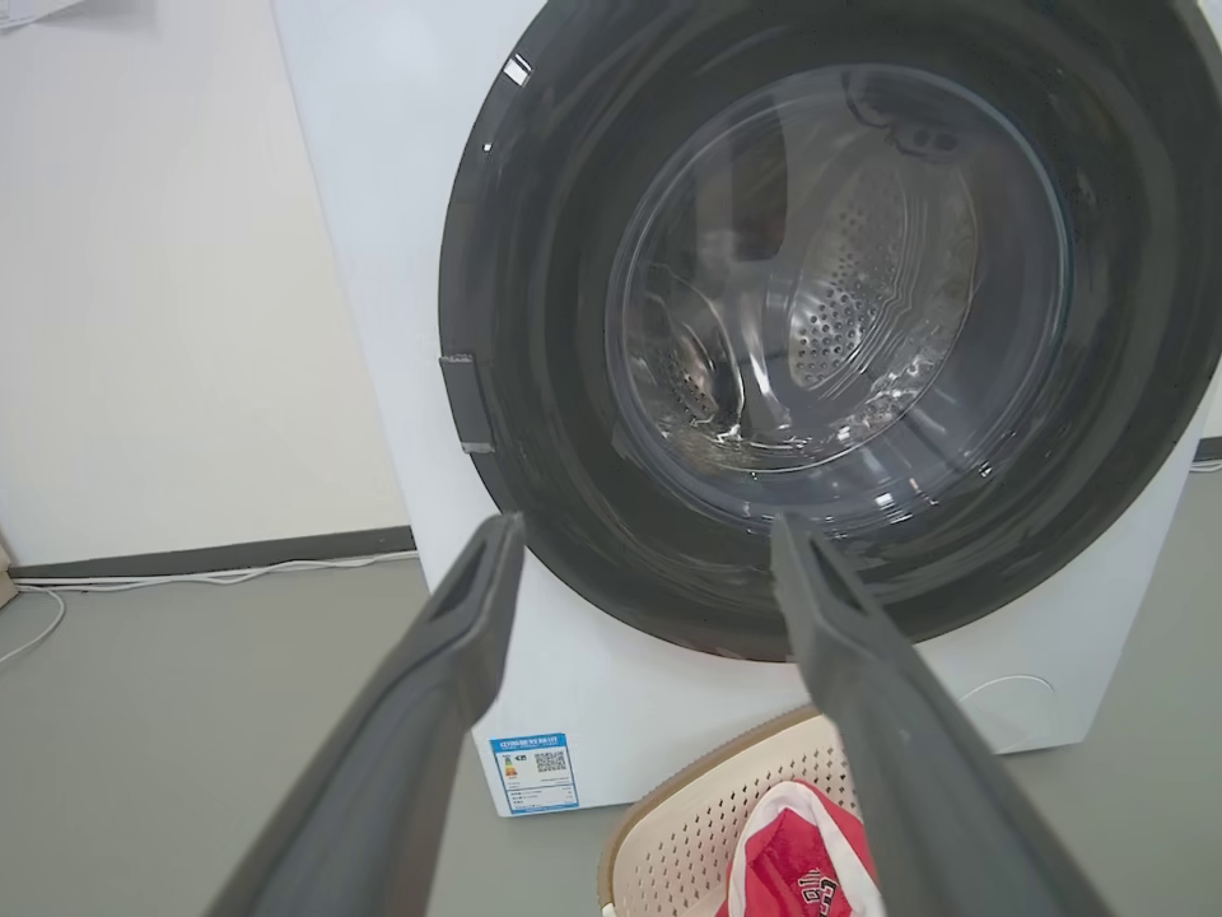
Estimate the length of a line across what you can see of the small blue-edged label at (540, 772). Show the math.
True span ≈ 7.3 cm
Edge pixels: (500, 778), (572, 768)
Span in pixels = √((572 - 500)² + (778 - 768)²) = 73 px
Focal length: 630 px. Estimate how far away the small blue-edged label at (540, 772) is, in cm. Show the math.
Depth = focal length · true span / span in pixels = 630 · 7.3 / 73 = 63.0 cm
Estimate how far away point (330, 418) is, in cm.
104.0
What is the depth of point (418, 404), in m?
0.43
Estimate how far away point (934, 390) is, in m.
0.48
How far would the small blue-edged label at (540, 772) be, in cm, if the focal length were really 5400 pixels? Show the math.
Depth = focal length · true span / span in pixels = 5400 · 7.3 / 73 = 540.0 cm
